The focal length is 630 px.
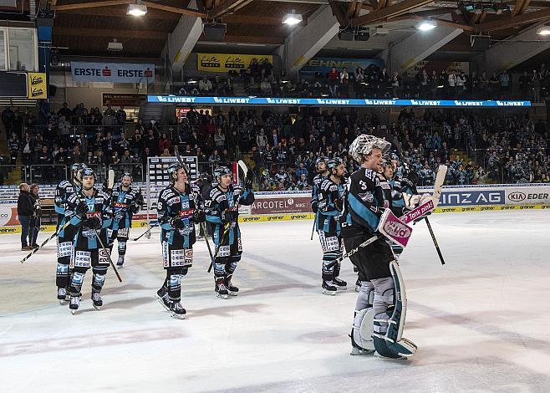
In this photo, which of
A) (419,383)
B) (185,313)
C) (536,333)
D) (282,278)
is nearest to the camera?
(419,383)

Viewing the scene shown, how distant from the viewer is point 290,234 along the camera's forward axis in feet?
53.0

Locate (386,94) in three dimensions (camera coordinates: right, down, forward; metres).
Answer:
(4.66, -4.27, 26.44)

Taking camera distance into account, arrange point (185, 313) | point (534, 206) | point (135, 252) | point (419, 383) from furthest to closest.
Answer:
point (534, 206) → point (135, 252) → point (185, 313) → point (419, 383)

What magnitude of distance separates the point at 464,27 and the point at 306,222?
8.60 meters

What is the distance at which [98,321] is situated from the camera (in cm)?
693

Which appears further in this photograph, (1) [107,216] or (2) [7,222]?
(2) [7,222]

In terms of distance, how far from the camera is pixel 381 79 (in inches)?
1090

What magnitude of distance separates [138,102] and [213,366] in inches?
962

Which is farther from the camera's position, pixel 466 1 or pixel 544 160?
pixel 544 160

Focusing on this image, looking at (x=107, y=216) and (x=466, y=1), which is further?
(x=466, y=1)

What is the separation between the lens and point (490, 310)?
687 cm

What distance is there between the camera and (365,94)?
85.7 ft

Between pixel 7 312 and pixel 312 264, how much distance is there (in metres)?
5.07

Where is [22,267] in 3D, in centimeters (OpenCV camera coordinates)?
(-455, 129, 1140)

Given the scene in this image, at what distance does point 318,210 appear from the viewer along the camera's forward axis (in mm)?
8391

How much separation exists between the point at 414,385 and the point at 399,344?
1.94 feet

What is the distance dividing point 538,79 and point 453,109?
13.0 ft

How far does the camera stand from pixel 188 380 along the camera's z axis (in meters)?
4.75

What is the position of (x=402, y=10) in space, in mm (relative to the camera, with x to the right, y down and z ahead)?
(3775, -5508, 18766)

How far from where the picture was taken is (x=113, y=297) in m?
8.41

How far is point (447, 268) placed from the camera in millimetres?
9984

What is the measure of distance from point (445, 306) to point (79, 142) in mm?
17520
